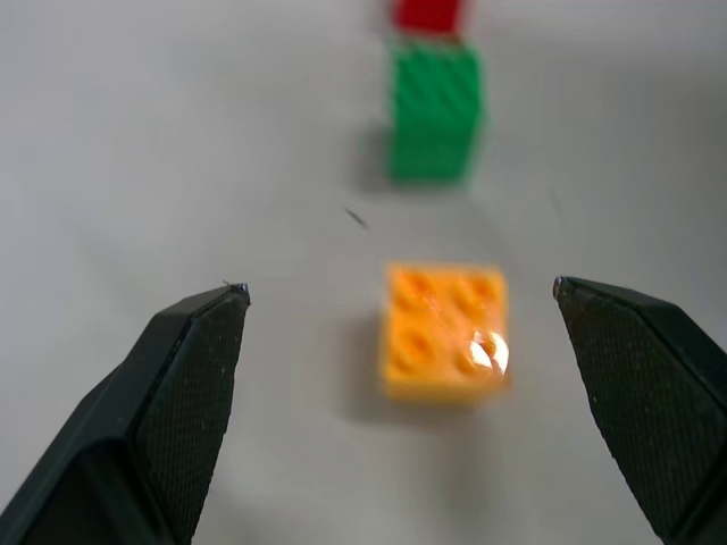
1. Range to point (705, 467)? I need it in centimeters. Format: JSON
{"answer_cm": 6.0}
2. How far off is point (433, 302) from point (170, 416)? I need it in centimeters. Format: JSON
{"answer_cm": 7.2}
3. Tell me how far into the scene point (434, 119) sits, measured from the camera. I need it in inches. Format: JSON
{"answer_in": 5.7}
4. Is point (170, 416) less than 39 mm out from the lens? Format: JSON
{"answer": false}
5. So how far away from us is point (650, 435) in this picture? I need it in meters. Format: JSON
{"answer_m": 0.070}
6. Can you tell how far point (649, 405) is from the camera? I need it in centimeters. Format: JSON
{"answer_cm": 7.0}
